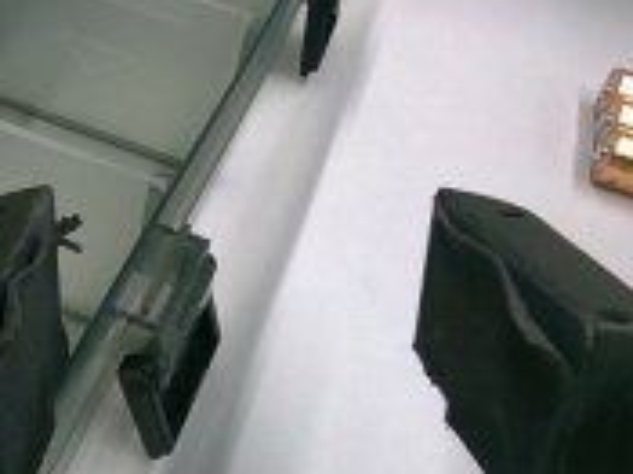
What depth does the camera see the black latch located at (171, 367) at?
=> approx. 11.9 cm
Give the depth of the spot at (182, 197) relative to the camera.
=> approx. 12.3 cm
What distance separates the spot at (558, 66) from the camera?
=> approx. 25.6 cm
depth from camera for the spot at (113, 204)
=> approx. 12.3 cm
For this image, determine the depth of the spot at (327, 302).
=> approx. 16.8 cm
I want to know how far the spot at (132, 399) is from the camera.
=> approx. 11.6 cm
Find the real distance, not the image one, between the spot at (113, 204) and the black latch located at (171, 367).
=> approx. 2.8 cm
